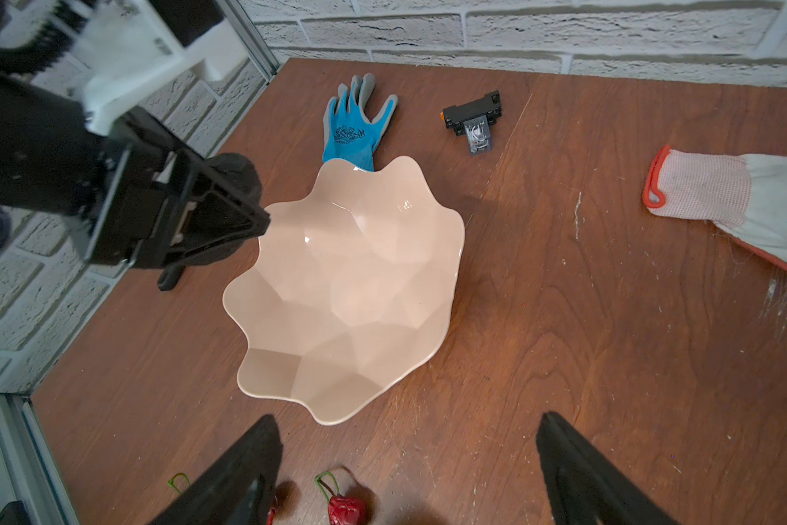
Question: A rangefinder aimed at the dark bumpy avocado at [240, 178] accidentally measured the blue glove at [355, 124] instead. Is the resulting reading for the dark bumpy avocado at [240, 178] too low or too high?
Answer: too high

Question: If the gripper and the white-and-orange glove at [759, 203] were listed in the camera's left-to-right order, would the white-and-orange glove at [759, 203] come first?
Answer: no

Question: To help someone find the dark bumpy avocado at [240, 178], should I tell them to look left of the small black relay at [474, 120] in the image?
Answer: yes

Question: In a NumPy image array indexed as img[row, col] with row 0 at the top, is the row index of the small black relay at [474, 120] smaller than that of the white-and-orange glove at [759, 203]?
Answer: yes

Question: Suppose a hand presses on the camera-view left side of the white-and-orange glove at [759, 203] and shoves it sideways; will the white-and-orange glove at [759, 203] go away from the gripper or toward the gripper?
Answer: away from the gripper

